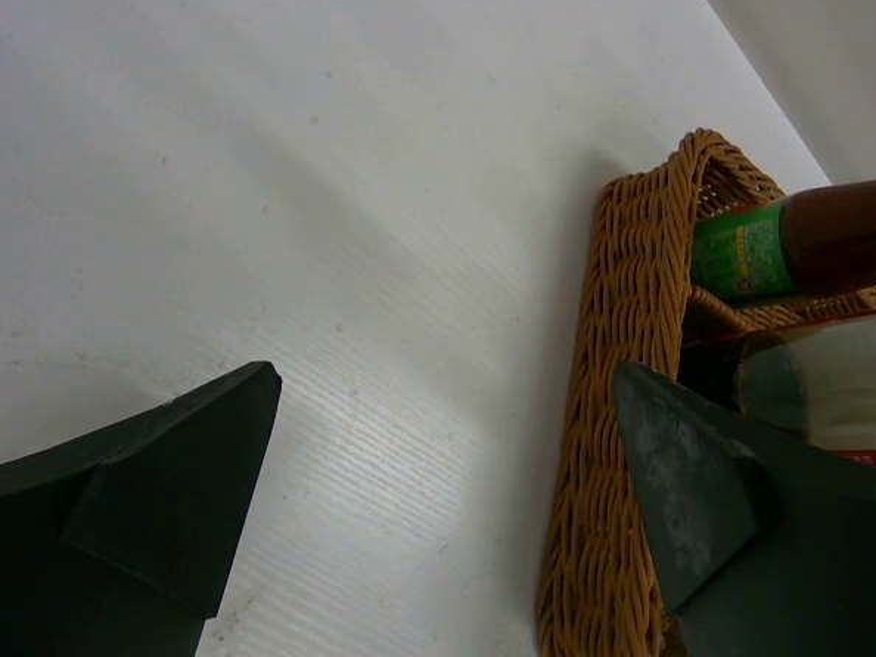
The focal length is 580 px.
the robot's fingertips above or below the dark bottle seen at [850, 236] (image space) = below
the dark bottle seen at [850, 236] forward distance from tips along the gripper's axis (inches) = 3.9
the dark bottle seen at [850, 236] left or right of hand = right
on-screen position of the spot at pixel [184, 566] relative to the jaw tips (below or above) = below
